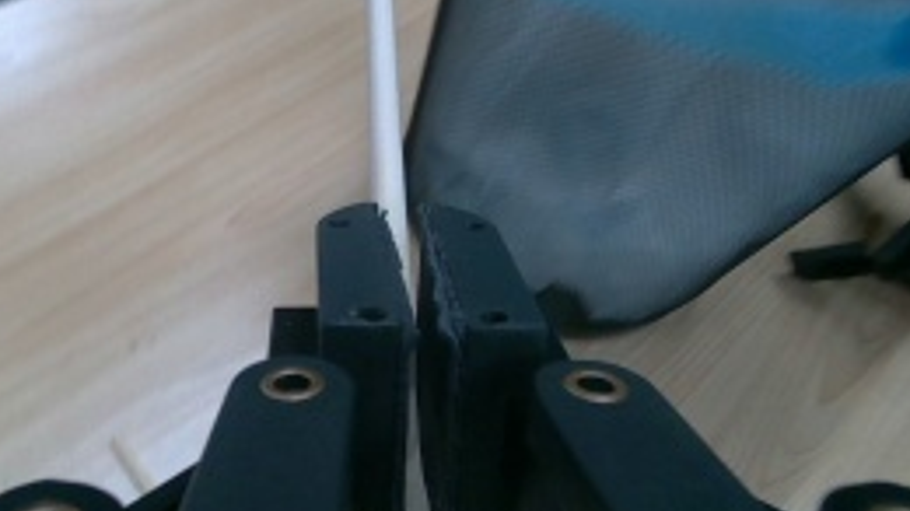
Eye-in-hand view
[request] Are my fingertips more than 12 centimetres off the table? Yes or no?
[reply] Yes
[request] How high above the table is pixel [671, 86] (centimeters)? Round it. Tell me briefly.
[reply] Its height is 18 centimetres.
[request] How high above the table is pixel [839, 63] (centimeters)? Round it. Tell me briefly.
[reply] Its height is 22 centimetres.
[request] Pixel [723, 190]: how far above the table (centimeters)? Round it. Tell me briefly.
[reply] Its height is 14 centimetres.
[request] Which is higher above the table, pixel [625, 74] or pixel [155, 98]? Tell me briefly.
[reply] Pixel [625, 74] is higher.
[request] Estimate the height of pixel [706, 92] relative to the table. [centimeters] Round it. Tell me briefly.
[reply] Its height is 18 centimetres.
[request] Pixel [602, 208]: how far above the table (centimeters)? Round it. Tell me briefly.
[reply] It's 11 centimetres up.
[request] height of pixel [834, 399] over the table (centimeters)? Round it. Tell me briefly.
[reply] It's 0 centimetres up.
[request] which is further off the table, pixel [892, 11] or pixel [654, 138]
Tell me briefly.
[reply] It's pixel [892, 11].
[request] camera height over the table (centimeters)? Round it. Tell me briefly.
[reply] It's 35 centimetres up.
